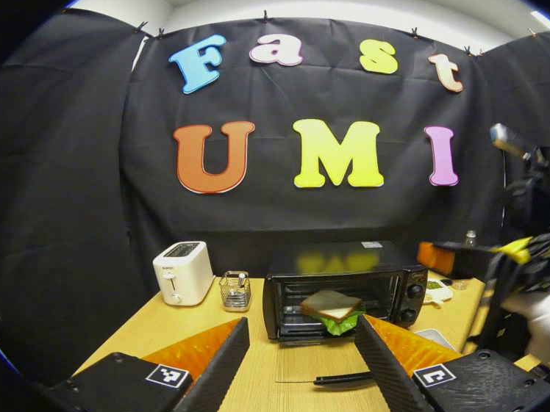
What's the z-distance of the sandwich near x=333, y=310 from the camera?
=> 403 millimeters
Would you say pixel x=326, y=398 sits under 500 millimeters away from the camera? Yes or no?
=> Yes
Could you estimate how far pixel x=271, y=172 is from the camera?
=> 800 millimeters
distance from the sandwich near x=333, y=310 to pixel x=183, y=59?
=> 1152 millimeters
In this picture, how far from the camera is pixel x=183, y=59?
=> 775 millimeters
